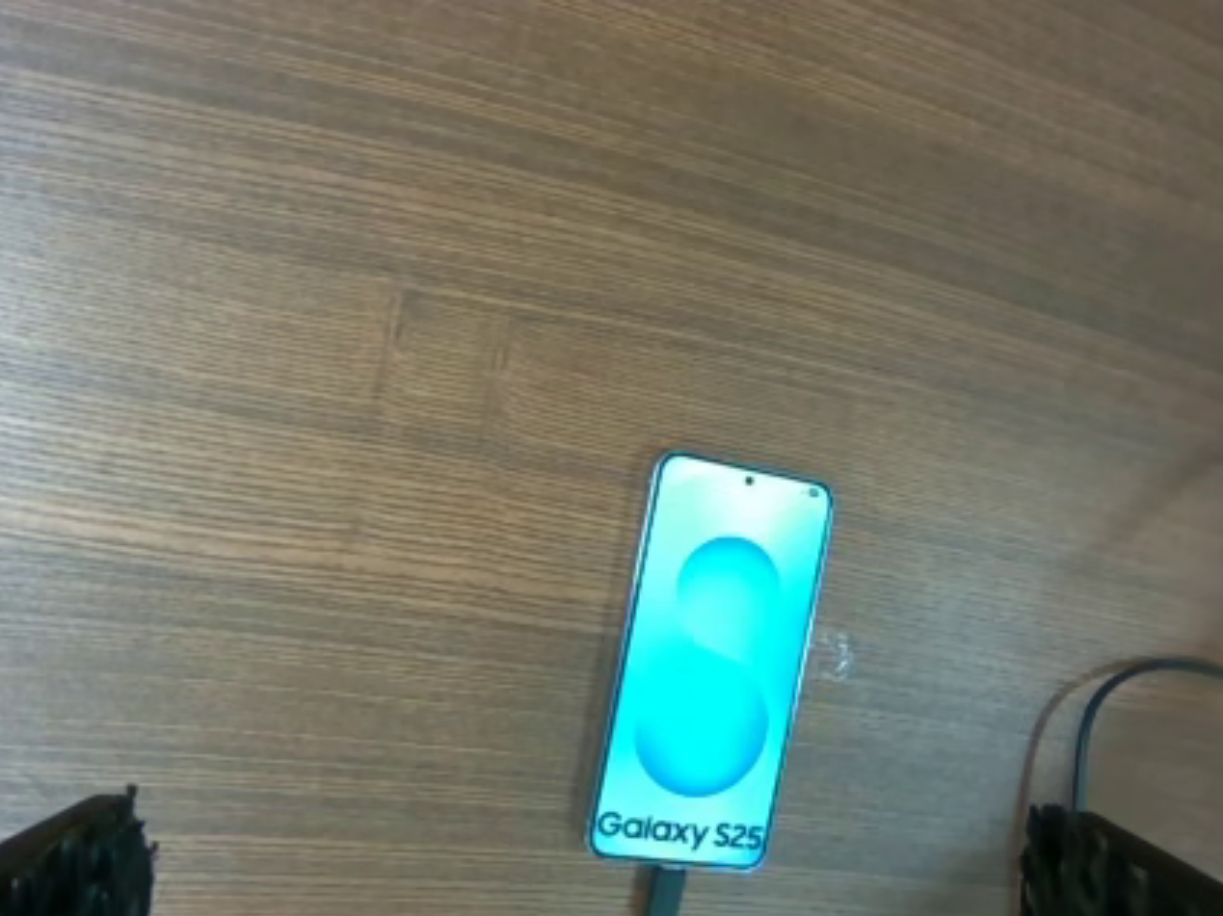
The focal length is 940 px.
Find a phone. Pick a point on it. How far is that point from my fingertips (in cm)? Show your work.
Where the fingertips would meet: at (593, 854), depth ≈ 9.5 cm
Phone: at (738, 521), depth ≈ 33.9 cm
Ahead = object depth - fingertip depth = 33.9 - 9.5 = 24.4 cm
Right of the fingertips ≈ 5.0 cm
Down from the fingertips ≈ -3.4 cm
Total distance = sqrt(ahead^2 + right^2 + down^2) = sqrt(24.4^2 + 5.0^2 + (-3.4)^2) = 25.1 cm
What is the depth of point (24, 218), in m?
0.280
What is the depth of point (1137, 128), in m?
0.393
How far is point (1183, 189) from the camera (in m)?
0.402
